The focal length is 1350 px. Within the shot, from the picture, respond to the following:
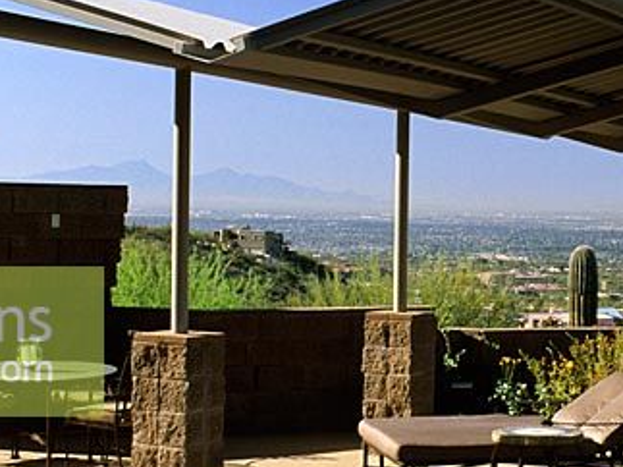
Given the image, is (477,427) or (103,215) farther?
(103,215)

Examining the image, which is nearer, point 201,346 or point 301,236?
point 201,346

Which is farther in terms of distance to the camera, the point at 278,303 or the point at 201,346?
the point at 278,303

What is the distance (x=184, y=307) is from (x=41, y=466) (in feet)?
9.72

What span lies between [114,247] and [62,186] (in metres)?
0.70

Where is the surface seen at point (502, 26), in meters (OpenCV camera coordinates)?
(1.01, -1.09, 7.04)

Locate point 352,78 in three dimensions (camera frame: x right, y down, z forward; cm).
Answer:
(24, -92, 803)

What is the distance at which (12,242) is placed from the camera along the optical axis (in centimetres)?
1148

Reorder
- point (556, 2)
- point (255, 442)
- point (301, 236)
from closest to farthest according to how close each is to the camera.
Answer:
point (556, 2) → point (255, 442) → point (301, 236)

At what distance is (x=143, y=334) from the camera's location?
774 centimetres

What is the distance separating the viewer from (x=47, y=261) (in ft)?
38.0

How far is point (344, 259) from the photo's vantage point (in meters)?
17.5

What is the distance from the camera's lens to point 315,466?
32.1 feet

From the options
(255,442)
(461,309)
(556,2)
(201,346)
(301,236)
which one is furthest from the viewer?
(301,236)

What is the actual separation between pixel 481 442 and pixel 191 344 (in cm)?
177

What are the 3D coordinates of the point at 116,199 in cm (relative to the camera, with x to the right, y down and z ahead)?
(-168, -29, 1185)

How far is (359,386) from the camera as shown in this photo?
38.7 ft

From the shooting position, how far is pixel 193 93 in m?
7.78

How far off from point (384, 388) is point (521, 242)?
16.4m

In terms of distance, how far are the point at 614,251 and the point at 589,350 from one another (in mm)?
6336

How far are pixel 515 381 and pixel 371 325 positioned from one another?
2233 mm

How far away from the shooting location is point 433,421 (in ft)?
28.7

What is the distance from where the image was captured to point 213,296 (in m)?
13.4
